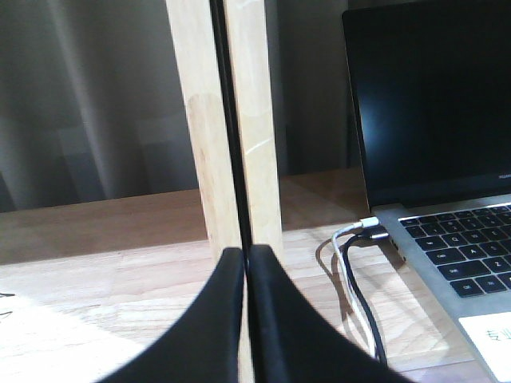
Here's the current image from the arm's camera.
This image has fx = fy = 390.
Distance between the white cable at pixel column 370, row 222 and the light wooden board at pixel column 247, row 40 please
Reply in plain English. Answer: As the crow flies, the white cable at pixel column 370, row 222 to the light wooden board at pixel column 247, row 40 is 27.3cm.
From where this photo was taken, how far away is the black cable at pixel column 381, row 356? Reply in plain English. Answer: The black cable at pixel column 381, row 356 is at a depth of 27.7cm.
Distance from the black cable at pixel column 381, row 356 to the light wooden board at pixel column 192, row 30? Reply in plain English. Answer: The distance separating the light wooden board at pixel column 192, row 30 and the black cable at pixel column 381, row 356 is roughly 24.5cm.
